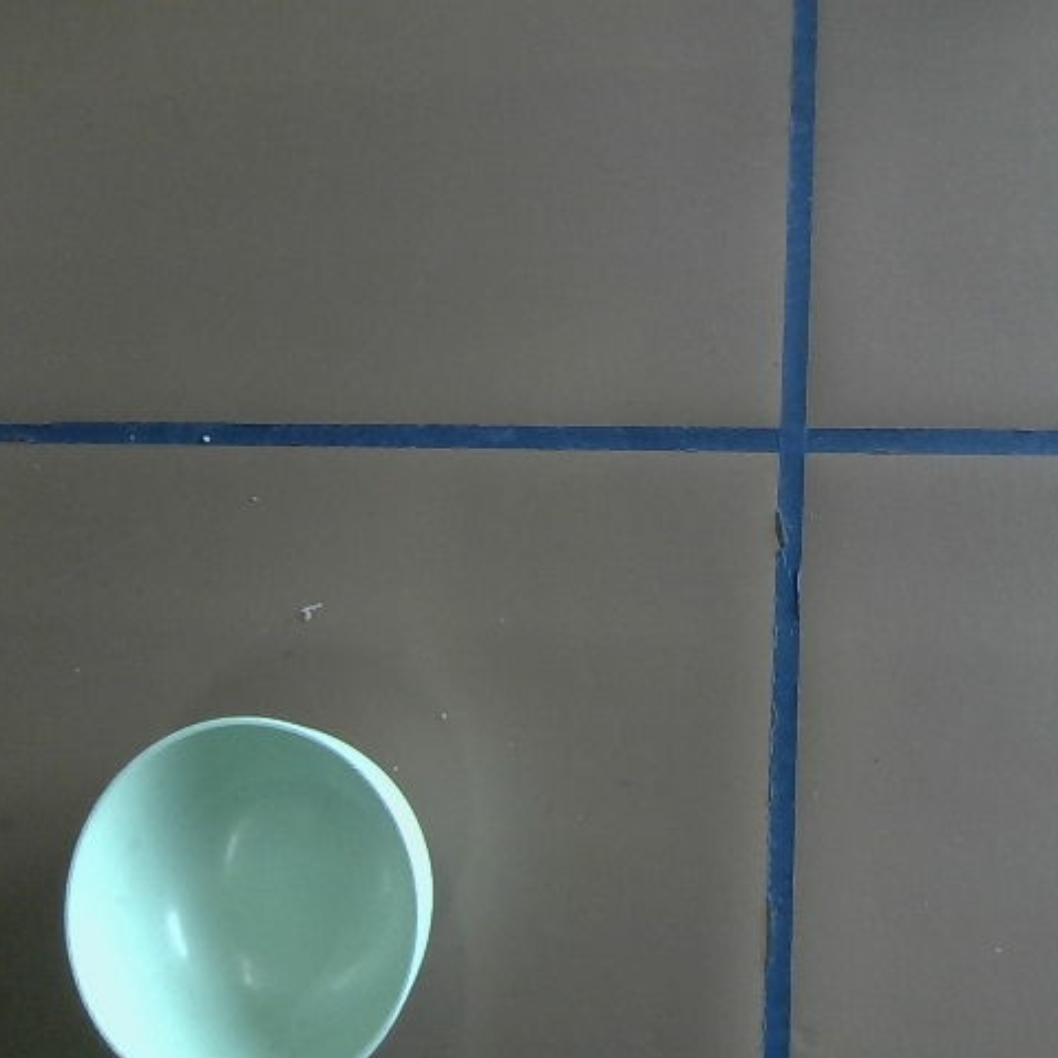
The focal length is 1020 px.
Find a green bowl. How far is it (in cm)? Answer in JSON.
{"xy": [250, 893], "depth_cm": 41.1}
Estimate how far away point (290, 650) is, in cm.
42.9
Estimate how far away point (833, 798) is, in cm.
39.5
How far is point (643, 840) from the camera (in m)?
0.403
